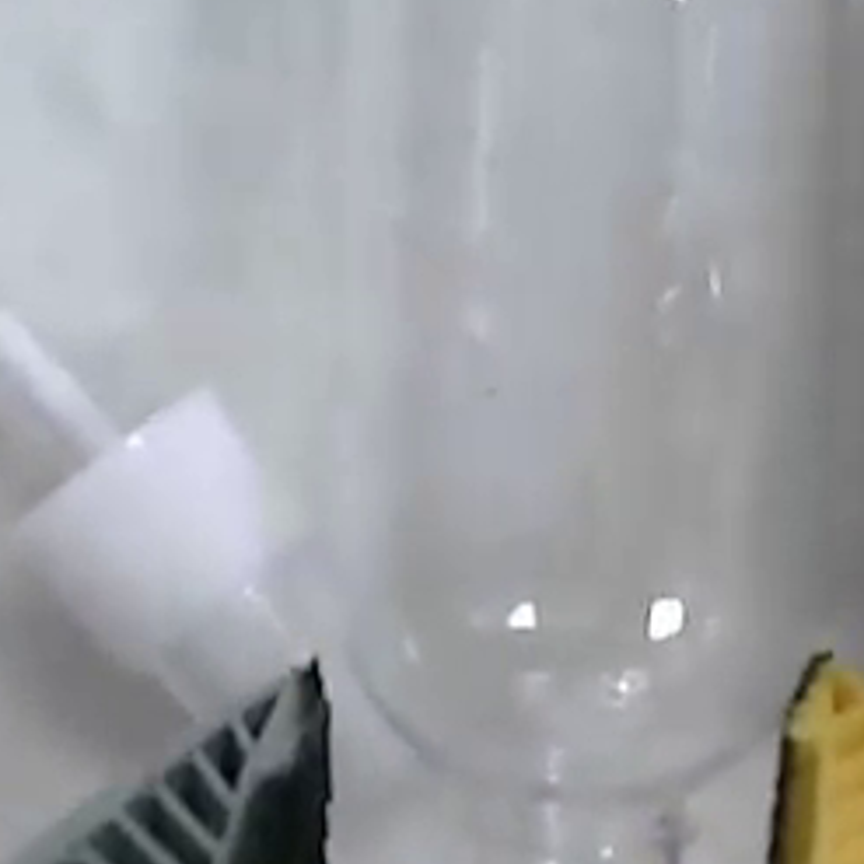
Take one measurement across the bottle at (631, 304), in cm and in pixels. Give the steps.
True size ≈ 4.7 cm
Edges: (363, 302), (814, 307)
Size in pixels = √((814 − 363)² + (307 − 302)²) = 451 px
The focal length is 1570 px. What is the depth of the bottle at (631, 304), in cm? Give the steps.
Depth = focal length × true size ÷ size in pixels = 1570 × 4.7 ÷ 451 = 16.4 cm
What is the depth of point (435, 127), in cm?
16.2
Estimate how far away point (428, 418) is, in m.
0.160
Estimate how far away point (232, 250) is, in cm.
16.6
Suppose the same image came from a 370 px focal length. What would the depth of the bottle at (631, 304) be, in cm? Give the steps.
Depth = focal length × true size ÷ size in pixels = 370 × 4.7 ÷ 451 = 3.9 cm
